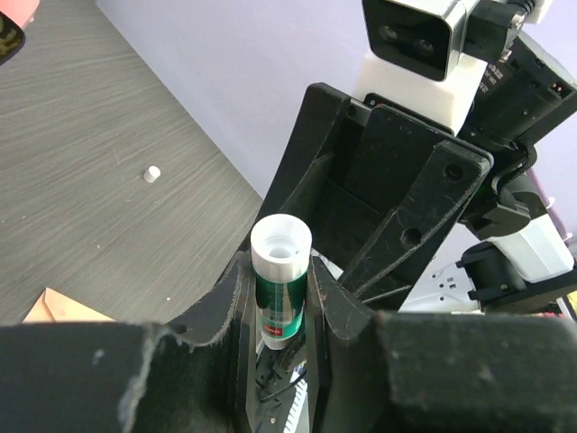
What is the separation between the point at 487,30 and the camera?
137 mm

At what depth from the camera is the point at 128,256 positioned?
50.4 cm

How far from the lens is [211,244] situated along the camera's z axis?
631 mm

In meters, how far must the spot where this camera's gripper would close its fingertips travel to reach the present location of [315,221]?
0.074

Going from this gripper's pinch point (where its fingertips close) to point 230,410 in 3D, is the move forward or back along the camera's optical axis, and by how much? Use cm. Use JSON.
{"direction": "back", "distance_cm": 7.1}

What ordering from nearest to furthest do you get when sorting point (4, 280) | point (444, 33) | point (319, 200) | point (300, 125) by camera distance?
1. point (444, 33)
2. point (300, 125)
3. point (319, 200)
4. point (4, 280)

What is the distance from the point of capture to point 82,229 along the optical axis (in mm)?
473

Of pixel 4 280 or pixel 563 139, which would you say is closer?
pixel 4 280

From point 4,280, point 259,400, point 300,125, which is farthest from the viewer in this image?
point 259,400

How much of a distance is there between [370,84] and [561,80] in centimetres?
9.9

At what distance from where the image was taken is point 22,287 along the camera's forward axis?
1.284 feet

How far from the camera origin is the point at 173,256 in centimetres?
55.9

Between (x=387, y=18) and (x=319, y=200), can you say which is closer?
(x=387, y=18)

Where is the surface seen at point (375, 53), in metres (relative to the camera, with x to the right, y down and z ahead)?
(0.041, -0.078, 0.166)

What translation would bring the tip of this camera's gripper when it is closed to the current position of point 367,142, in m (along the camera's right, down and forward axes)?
(0.043, -0.057, 0.031)

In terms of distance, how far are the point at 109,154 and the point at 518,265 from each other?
591mm

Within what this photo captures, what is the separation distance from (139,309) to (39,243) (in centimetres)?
14.7

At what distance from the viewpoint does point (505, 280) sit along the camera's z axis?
1.472 ft

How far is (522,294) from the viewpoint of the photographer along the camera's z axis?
1.412 feet

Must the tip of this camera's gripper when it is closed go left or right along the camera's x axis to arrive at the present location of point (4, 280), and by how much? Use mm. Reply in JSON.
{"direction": "left", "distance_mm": 308}

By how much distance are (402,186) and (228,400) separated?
0.447 feet

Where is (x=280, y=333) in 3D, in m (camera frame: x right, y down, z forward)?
(-0.003, 0.047, 0.145)

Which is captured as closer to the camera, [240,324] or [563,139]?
[240,324]

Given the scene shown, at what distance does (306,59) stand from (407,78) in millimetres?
553

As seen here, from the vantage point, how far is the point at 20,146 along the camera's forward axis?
1.520 ft

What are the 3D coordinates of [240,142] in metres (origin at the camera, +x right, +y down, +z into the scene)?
(-0.110, -0.171, 0.795)

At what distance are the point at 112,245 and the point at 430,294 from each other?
453 millimetres
